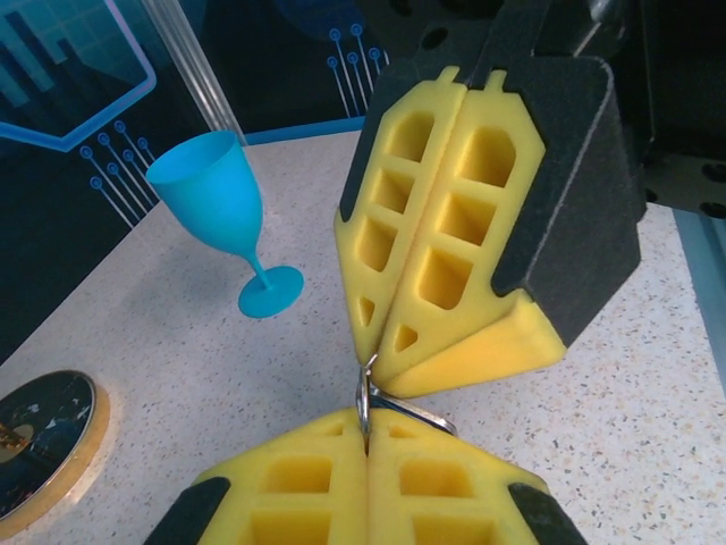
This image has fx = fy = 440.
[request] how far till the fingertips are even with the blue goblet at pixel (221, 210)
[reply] ~27.7 centimetres
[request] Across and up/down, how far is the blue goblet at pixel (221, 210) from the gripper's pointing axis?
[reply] left: 12.3 centimetres / down: 4.7 centimetres
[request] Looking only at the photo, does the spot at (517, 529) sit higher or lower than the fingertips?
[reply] lower
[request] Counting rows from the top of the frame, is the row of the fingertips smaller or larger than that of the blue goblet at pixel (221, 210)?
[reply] larger
